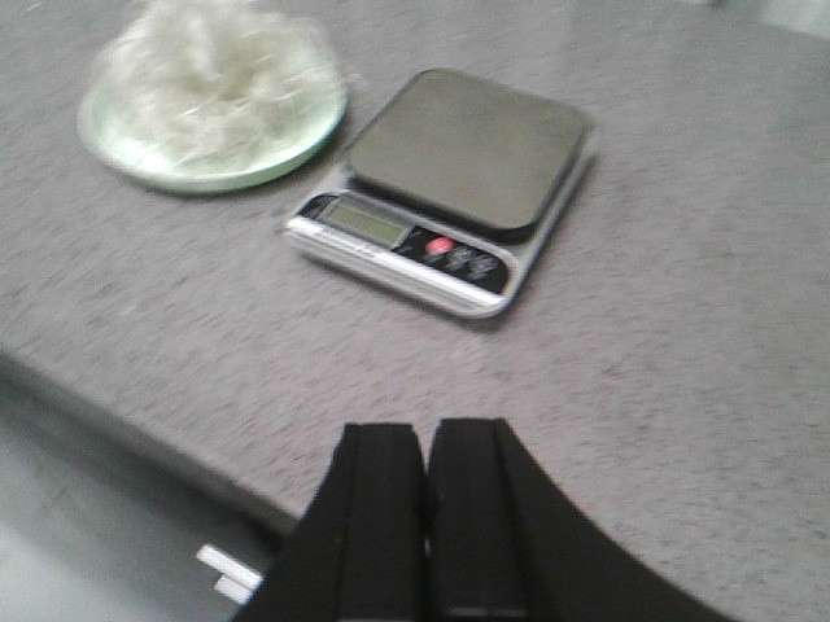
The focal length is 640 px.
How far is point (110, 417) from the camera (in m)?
0.337
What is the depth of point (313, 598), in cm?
7.1
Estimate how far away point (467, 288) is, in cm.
36.7
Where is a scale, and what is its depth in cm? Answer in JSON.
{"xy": [438, 206], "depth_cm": 39.3}
